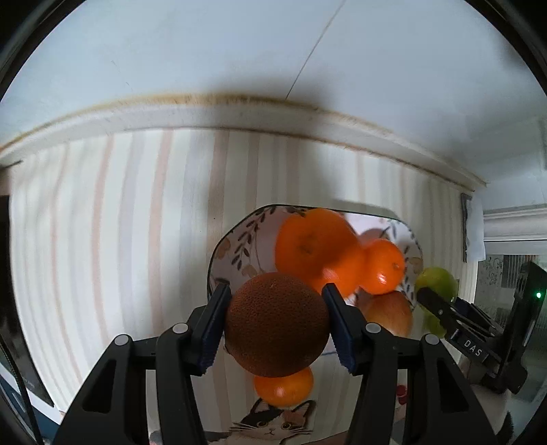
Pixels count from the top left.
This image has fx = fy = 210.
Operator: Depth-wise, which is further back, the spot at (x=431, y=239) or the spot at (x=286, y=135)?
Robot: spot at (x=431, y=239)
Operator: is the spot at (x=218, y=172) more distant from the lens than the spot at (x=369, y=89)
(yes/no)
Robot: yes
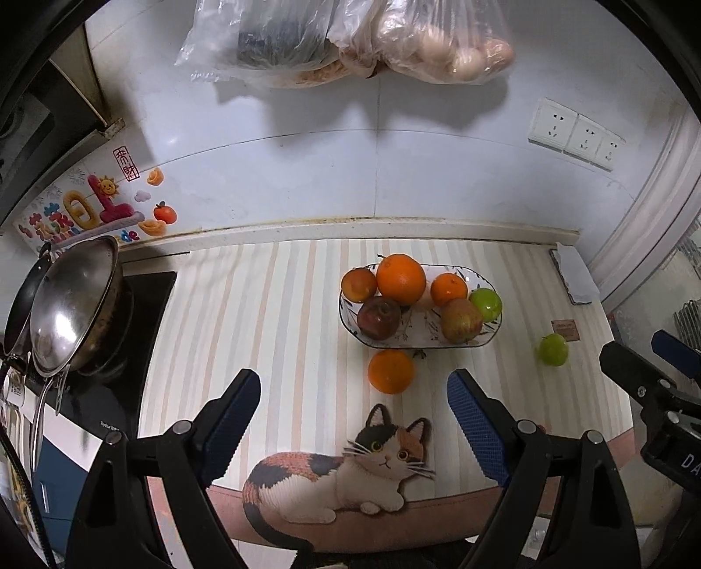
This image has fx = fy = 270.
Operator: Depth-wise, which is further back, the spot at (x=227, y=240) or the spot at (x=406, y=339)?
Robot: spot at (x=227, y=240)
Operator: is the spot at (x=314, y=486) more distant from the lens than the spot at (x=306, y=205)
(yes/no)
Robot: no
